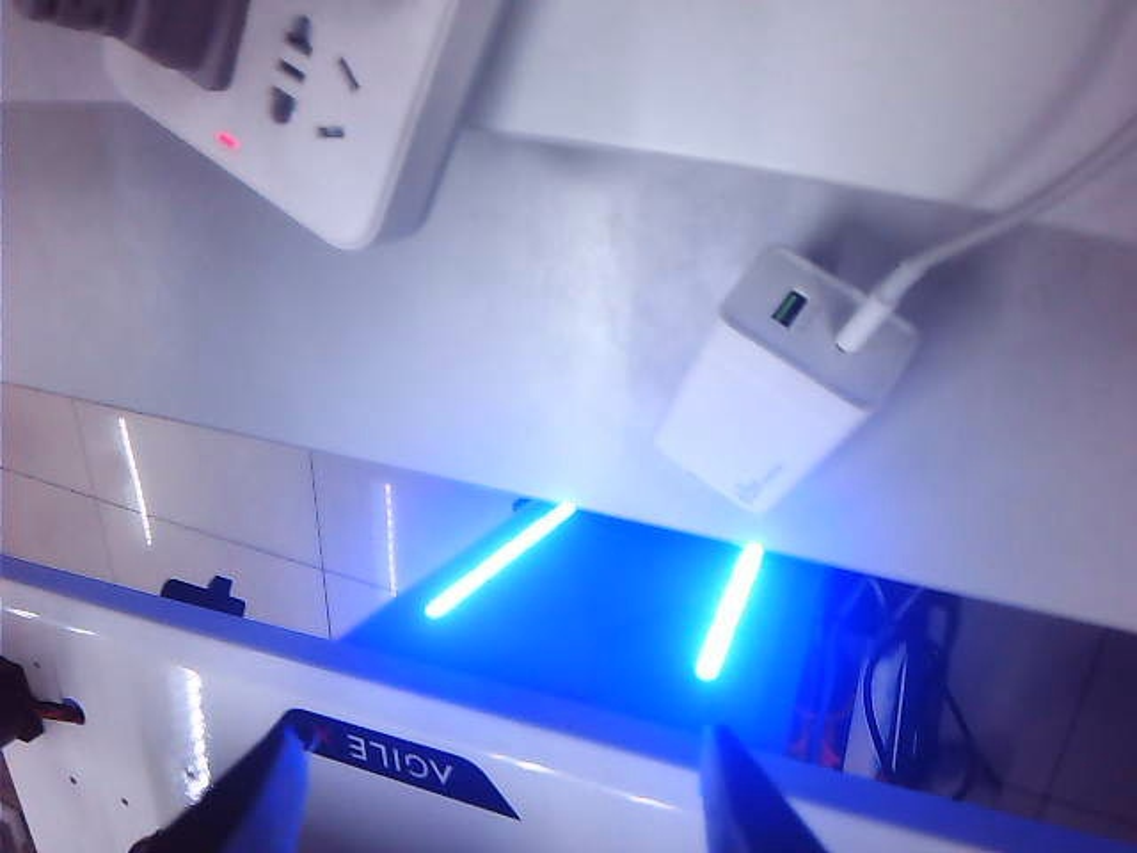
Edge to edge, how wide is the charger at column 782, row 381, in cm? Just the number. 4.1
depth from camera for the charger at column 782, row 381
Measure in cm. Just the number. 19.7
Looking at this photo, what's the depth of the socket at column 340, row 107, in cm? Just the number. 18.8
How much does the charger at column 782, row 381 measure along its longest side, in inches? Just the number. 2.7
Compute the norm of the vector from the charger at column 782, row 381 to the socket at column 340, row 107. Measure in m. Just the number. 0.123
